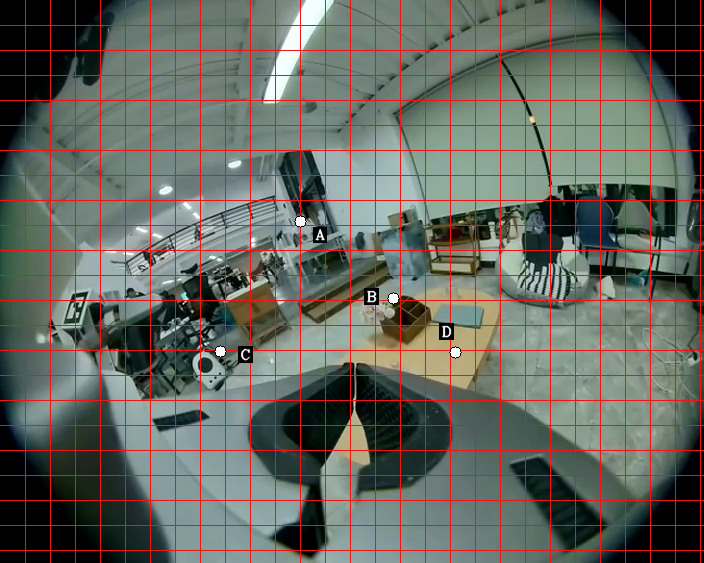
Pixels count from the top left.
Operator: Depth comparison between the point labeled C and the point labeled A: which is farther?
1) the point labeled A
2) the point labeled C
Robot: 1
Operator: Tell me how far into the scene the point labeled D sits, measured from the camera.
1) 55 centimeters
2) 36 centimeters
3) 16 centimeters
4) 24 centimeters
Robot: 1
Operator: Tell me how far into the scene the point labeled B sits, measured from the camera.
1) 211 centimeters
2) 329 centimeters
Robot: 1
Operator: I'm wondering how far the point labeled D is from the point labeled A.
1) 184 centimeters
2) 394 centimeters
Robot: 2
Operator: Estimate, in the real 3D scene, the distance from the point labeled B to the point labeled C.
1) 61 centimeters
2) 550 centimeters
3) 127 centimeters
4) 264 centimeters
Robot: 4
